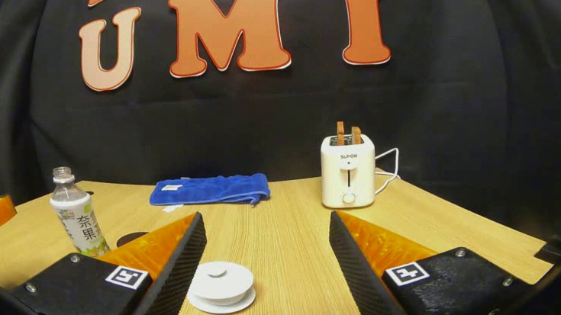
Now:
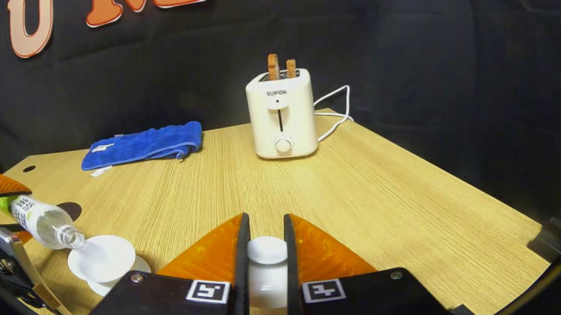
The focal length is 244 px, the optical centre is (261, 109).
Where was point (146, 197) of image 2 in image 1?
[228, 235]
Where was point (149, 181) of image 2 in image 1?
[226, 221]
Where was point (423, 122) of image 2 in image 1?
[459, 178]
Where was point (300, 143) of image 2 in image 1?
[362, 196]
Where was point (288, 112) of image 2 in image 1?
[356, 172]
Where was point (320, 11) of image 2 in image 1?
[377, 81]
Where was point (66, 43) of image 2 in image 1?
[146, 86]
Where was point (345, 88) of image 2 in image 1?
[394, 150]
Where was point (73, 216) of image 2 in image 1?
hidden
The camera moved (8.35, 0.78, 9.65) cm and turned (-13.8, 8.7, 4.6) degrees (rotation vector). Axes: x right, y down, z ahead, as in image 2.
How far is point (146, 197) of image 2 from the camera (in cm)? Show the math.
In image 1: (228, 235)
Lens distortion: too large to triangulate
Depth ≈ 36.3 cm
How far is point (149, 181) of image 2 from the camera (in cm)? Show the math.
In image 1: (226, 221)
Lens distortion: too large to triangulate
Depth ≈ 42.4 cm
